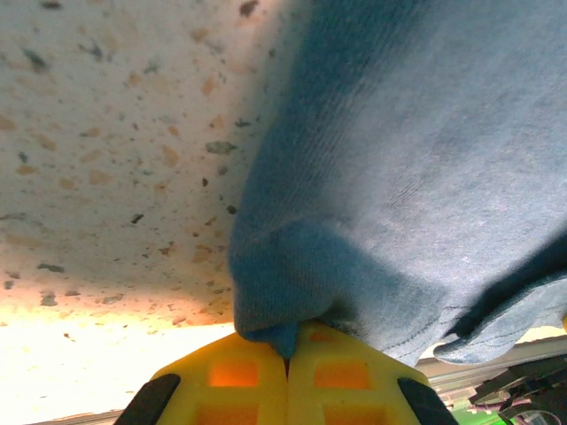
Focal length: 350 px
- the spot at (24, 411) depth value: 9.8cm
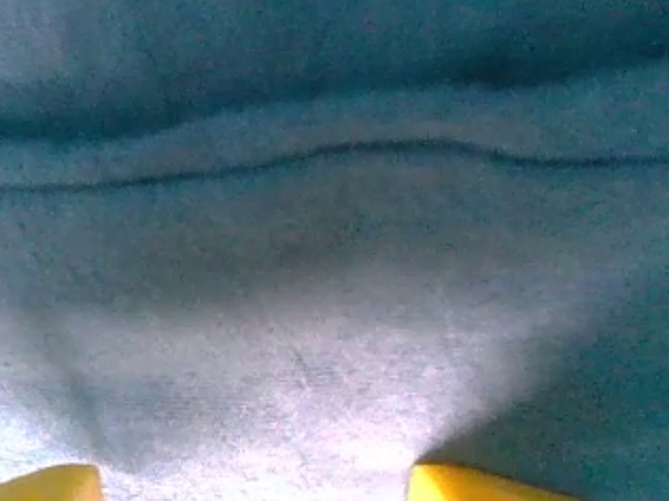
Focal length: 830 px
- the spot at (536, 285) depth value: 7.6cm
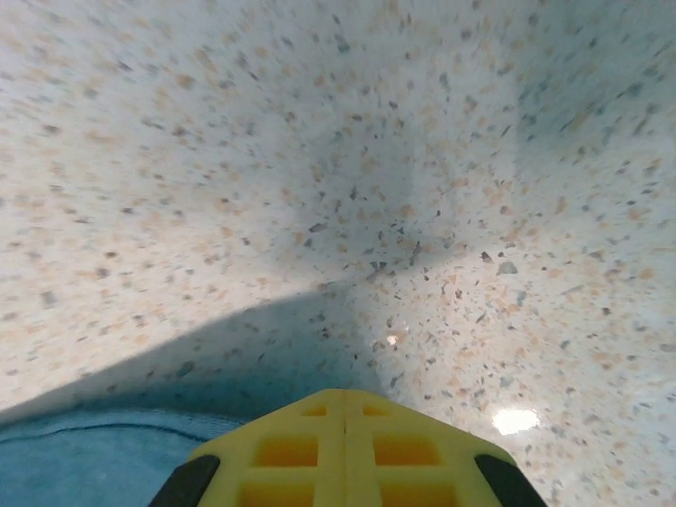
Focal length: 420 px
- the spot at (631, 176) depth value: 10.9cm
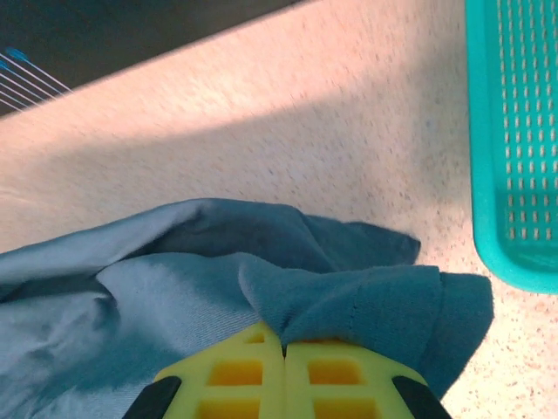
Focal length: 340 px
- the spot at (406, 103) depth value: 35.9cm
